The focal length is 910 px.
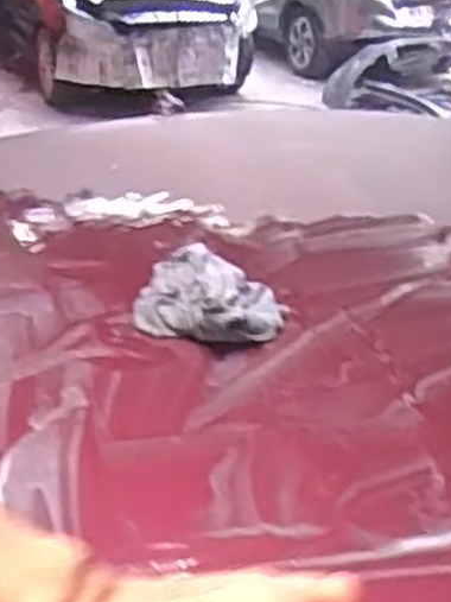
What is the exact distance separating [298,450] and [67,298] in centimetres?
26.5

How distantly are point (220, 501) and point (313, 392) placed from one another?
0.12m

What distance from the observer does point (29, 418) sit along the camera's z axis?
0.58 m

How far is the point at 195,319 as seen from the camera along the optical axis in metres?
0.64

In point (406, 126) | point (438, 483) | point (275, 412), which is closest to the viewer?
point (438, 483)

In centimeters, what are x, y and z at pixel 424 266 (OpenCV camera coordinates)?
(16.5, -2.8, 75.7)

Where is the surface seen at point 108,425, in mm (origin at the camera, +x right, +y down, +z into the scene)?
(-73, 78, 564)

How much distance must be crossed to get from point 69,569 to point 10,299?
41.2 cm

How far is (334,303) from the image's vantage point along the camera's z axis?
27.70 inches

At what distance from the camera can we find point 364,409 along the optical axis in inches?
22.53

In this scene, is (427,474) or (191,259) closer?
(427,474)

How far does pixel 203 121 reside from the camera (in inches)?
56.75

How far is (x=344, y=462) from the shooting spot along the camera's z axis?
0.53 m

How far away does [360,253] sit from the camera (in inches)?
30.88

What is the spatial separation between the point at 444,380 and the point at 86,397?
9.34 inches

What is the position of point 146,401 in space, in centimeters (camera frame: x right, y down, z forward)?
(-5.1, 6.5, 58.3)

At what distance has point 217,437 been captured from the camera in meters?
0.55

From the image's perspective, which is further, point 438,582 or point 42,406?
point 42,406

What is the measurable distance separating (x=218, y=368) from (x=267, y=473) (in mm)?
113

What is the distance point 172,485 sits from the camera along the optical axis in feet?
1.69

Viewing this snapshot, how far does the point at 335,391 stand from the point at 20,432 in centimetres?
20.3

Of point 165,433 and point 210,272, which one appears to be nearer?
point 165,433

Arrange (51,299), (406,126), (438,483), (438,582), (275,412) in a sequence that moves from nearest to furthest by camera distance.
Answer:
(438,582)
(438,483)
(275,412)
(51,299)
(406,126)
